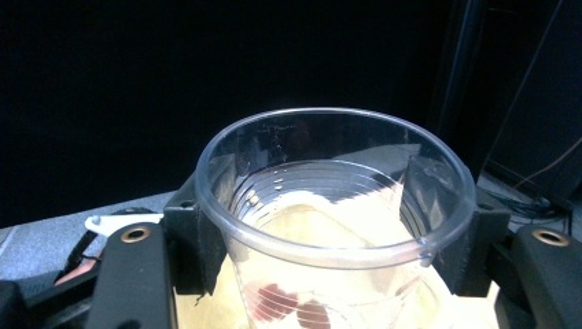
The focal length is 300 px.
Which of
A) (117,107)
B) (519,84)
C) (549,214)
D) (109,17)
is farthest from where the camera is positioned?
(549,214)

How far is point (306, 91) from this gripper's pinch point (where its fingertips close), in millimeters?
1042

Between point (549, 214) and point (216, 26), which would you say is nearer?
point (216, 26)

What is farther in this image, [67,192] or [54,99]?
[67,192]

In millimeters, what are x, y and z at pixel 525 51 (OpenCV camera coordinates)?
(832, -400, 1050)

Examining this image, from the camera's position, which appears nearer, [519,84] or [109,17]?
[109,17]

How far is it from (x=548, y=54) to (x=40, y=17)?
5.031 feet

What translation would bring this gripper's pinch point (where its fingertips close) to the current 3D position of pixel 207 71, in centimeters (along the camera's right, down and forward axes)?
(-27.2, -30.2, 84.0)

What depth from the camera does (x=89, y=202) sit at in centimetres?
107.1

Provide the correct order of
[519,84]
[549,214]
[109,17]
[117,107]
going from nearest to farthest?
1. [109,17]
2. [117,107]
3. [519,84]
4. [549,214]

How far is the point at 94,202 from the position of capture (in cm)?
107.6

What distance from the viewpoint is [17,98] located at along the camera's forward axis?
815 millimetres

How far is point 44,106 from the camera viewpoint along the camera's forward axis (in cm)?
84.7

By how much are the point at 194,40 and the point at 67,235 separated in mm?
862

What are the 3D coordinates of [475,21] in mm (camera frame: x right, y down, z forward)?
(679, -524, 1084)

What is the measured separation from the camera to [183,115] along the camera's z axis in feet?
3.299

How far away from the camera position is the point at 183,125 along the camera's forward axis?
1025 millimetres

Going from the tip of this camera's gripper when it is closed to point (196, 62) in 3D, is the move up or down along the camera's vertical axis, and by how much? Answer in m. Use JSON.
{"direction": "up", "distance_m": 0.324}

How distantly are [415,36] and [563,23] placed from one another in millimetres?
442

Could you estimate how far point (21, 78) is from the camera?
794 millimetres

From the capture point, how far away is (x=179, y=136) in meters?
1.044

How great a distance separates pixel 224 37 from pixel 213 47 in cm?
4.5

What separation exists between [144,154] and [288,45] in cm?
62.1

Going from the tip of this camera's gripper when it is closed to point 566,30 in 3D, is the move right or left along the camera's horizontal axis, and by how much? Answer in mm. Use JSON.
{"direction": "right", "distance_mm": 884}

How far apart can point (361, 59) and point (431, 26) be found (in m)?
0.310

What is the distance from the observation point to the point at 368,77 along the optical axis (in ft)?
3.851

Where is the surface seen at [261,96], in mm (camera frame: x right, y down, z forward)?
(-103, -241, 1065)
